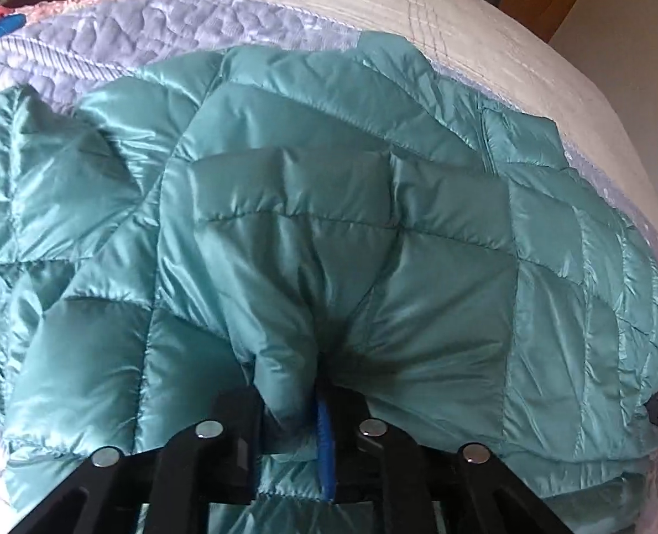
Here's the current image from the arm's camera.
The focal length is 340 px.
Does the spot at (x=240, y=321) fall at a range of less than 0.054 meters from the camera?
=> no
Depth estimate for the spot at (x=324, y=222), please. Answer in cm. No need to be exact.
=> 12 centimeters
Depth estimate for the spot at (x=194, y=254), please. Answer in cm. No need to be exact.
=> 11 centimeters
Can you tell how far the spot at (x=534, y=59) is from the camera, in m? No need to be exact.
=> 0.48 meters
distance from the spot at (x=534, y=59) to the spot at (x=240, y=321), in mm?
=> 726 millimeters
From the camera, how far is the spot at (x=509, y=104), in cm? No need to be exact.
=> 31 centimeters
